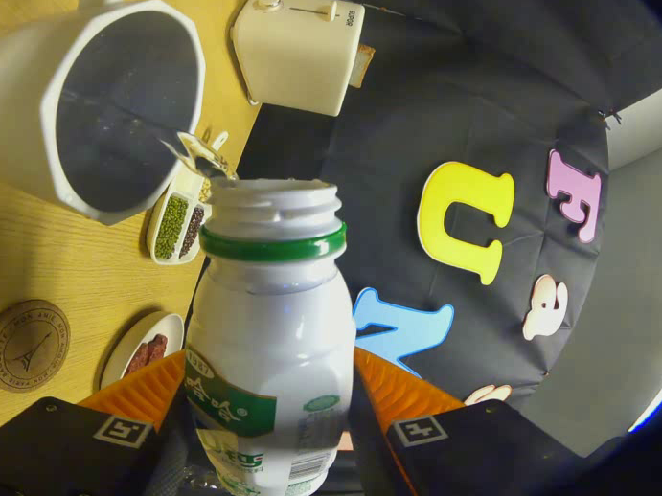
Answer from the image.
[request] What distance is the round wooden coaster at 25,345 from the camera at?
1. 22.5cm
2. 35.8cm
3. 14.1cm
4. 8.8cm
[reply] 3
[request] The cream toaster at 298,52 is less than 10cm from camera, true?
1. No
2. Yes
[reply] 1
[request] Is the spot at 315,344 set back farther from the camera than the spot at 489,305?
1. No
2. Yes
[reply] 1
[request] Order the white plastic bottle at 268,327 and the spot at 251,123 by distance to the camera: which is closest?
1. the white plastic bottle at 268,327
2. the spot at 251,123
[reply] 1
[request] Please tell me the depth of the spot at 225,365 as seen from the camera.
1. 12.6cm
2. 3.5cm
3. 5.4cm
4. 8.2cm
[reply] 4
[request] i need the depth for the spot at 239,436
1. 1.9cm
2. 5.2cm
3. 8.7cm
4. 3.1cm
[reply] 3
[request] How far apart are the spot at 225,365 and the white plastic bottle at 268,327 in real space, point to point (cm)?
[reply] 1.9cm
